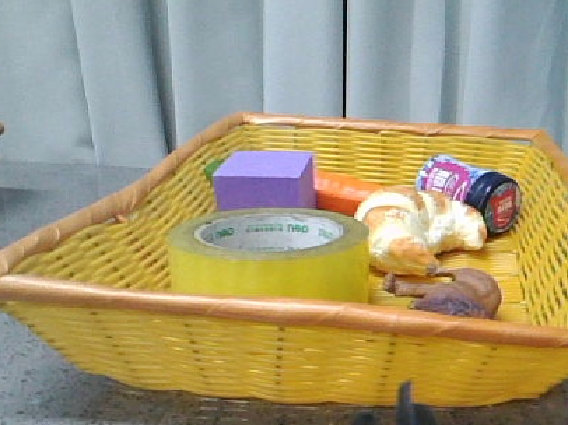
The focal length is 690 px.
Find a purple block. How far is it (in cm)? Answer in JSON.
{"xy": [262, 181], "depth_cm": 46.6}
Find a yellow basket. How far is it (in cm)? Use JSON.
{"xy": [316, 351], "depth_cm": 28.5}
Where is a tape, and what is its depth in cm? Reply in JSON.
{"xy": [269, 252], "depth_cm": 34.5}
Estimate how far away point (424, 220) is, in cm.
47.8
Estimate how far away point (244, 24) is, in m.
0.74
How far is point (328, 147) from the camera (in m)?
0.62
